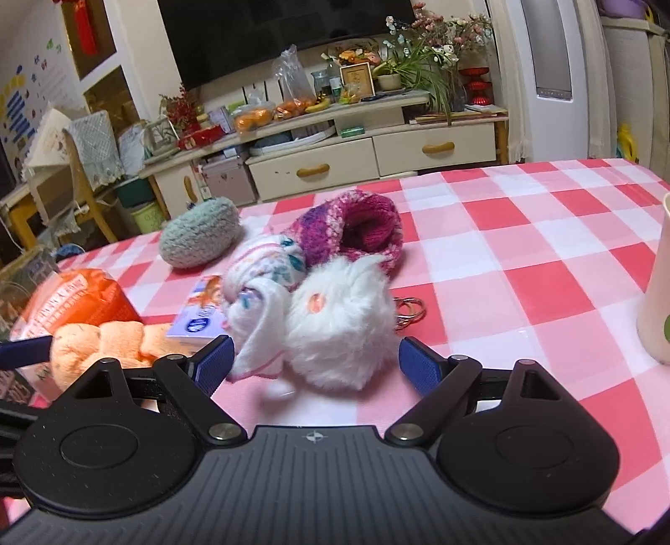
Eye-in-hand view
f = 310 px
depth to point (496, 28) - 81.4cm.
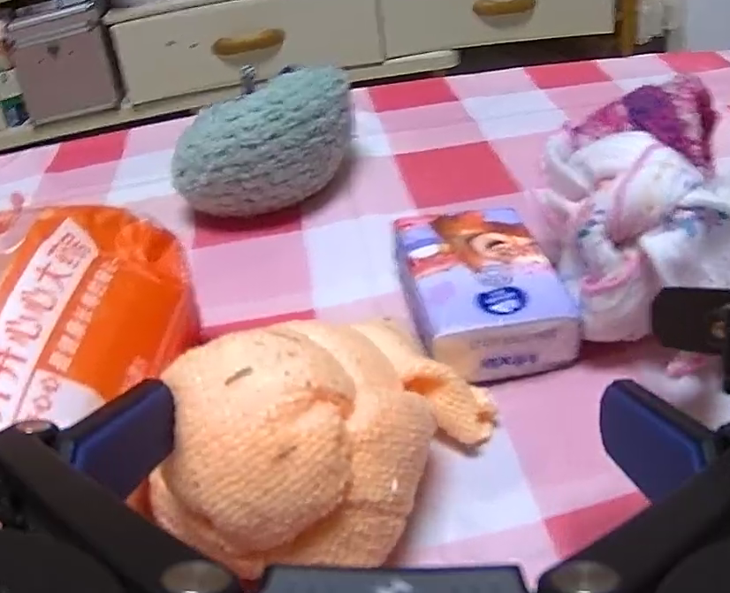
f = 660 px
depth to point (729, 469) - 7.9cm.
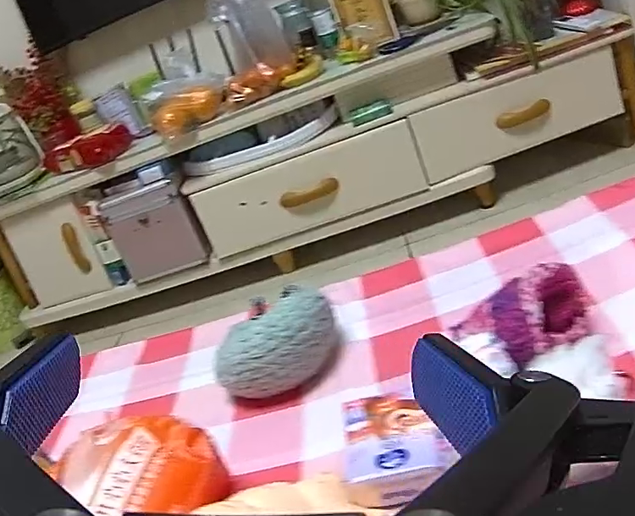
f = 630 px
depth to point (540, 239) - 49.0cm.
